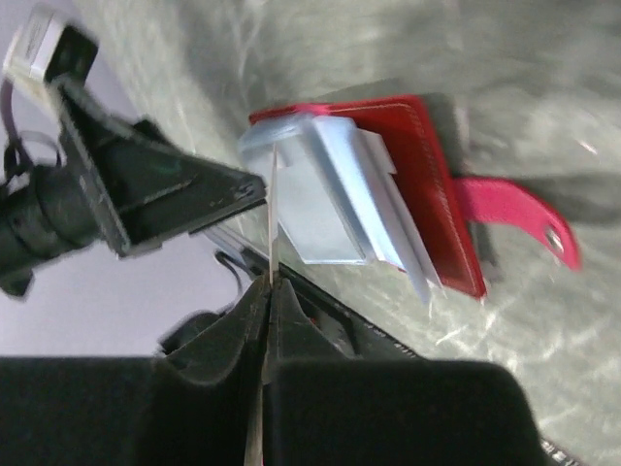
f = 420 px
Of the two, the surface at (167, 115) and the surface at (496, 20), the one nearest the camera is the surface at (496, 20).
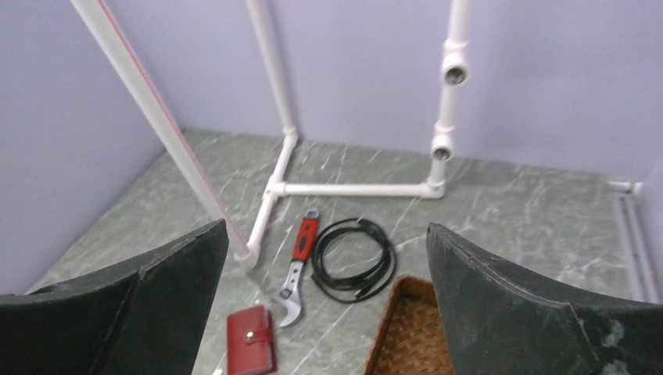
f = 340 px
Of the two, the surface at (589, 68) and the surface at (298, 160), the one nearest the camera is the surface at (589, 68).
